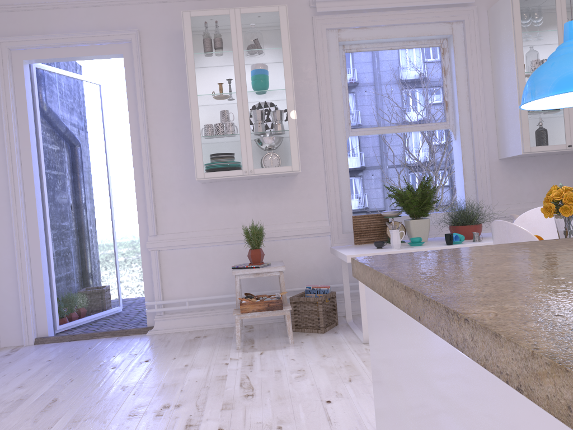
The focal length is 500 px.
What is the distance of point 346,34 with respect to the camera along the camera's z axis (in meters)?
4.33

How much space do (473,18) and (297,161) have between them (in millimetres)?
2083

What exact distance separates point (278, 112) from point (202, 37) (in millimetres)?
813

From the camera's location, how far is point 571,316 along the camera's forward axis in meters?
0.50

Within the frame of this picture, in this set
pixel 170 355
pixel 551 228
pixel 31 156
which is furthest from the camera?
pixel 31 156

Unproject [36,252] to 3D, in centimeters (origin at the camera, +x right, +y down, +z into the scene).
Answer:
(-212, 32, 421)

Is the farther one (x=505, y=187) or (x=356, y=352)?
(x=505, y=187)

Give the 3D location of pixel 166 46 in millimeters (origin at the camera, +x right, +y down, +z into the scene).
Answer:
(-1016, -1424, 4201)

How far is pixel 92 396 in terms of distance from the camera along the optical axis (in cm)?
280

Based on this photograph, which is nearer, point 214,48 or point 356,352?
point 356,352

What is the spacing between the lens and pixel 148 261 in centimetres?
426

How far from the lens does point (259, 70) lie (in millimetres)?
3857

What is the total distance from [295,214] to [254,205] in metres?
0.36

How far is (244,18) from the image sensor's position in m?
3.84

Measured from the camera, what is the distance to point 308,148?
4286 mm

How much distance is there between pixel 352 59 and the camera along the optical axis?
445cm

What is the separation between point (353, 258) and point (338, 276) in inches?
126

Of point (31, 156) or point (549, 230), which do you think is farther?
point (31, 156)

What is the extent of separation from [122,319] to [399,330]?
4527 millimetres

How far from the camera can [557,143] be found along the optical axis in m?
4.01

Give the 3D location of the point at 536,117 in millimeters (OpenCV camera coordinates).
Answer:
(2019, -787, 4002)

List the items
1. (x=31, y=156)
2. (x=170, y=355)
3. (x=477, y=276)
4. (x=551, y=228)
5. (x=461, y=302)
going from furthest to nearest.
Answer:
1. (x=31, y=156)
2. (x=170, y=355)
3. (x=551, y=228)
4. (x=477, y=276)
5. (x=461, y=302)

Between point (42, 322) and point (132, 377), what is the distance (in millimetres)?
1603
